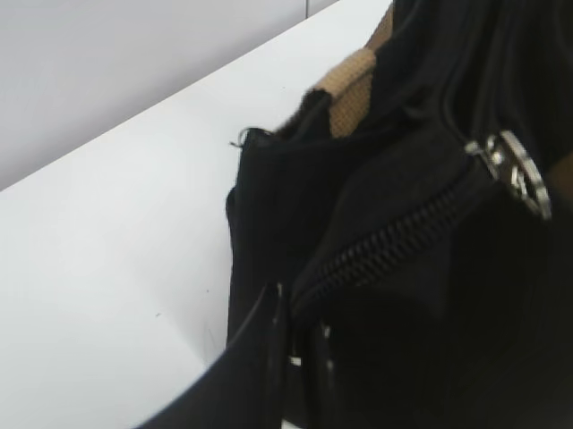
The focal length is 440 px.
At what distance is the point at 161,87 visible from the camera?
1.452ft

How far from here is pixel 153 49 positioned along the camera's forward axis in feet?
1.355

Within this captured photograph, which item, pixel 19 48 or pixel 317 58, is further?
pixel 317 58

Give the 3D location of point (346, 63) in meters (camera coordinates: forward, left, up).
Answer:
(0.147, -0.020, 0.046)

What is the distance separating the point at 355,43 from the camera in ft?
1.593

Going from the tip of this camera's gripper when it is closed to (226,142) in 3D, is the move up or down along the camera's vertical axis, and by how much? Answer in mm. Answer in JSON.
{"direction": "up", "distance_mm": 83}

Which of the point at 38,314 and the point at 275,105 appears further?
the point at 275,105

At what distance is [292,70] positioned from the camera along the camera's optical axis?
1.505 feet

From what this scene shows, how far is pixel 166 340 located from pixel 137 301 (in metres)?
0.037

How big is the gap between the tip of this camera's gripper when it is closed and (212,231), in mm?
215

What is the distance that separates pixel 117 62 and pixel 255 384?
383 millimetres

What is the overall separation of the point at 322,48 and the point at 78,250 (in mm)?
321

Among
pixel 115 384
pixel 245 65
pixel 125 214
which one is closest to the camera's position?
pixel 115 384

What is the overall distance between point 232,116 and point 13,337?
245 mm

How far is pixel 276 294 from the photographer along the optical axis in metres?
0.110

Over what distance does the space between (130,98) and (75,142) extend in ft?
0.212

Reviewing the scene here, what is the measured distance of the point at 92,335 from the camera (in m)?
0.278

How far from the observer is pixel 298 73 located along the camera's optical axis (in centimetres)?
45.4

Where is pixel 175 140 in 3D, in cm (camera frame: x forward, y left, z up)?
(39.5, 10.0, 5.3)

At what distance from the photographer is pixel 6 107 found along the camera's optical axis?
34.4 centimetres

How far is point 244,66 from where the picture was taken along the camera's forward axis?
46.4cm

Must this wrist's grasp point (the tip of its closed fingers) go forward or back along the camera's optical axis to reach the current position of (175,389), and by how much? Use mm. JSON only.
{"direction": "forward", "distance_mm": 135}

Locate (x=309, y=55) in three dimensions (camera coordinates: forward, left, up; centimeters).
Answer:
(47.4, -2.4, 15.5)

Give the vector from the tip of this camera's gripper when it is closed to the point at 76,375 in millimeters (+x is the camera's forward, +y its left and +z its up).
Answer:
(141, 126, -72)

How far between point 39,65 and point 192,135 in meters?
0.127

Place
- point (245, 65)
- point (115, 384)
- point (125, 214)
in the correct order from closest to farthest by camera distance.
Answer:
1. point (115, 384)
2. point (125, 214)
3. point (245, 65)

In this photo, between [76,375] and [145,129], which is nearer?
[76,375]
